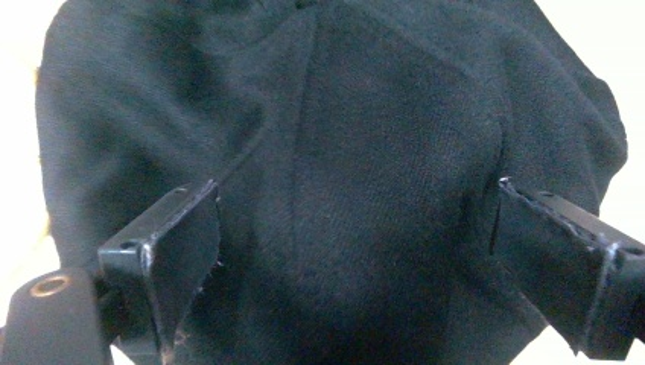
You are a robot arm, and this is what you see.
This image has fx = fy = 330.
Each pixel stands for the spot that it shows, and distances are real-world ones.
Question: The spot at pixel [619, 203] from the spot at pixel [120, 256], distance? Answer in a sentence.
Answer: Between the spot at pixel [619, 203] and the spot at pixel [120, 256], the distance is 0.250 metres.

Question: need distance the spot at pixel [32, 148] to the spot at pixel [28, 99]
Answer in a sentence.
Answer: Measured in 3D, the distance from the spot at pixel [32, 148] to the spot at pixel [28, 99] is 0.026 metres.

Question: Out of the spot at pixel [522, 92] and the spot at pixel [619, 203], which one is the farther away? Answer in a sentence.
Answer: Comparing the spot at pixel [522, 92] with the spot at pixel [619, 203], the object at greater depth is the spot at pixel [619, 203].

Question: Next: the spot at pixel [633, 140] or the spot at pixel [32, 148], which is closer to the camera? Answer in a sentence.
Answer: Depth-wise, of the spot at pixel [633, 140] and the spot at pixel [32, 148], the nearer is the spot at pixel [32, 148].

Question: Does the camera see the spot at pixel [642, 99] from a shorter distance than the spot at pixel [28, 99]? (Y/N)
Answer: N.

